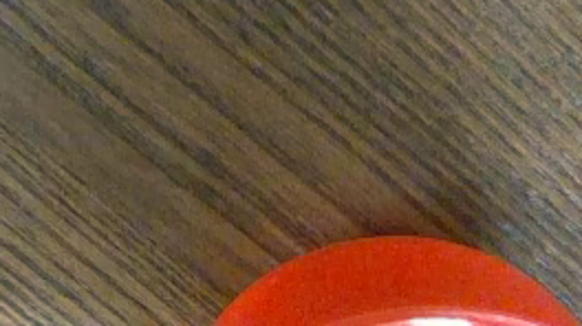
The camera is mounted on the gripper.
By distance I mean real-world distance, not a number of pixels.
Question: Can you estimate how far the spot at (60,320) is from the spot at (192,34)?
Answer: 0.048 m.

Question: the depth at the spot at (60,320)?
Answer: 0.105 m.

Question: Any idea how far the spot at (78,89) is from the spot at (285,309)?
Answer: 0.044 m.

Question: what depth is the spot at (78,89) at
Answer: 0.102 m.

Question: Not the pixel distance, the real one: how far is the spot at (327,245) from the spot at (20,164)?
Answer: 0.047 m.

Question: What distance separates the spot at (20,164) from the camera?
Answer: 0.102 m.

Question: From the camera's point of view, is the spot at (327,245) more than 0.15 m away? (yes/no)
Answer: No.

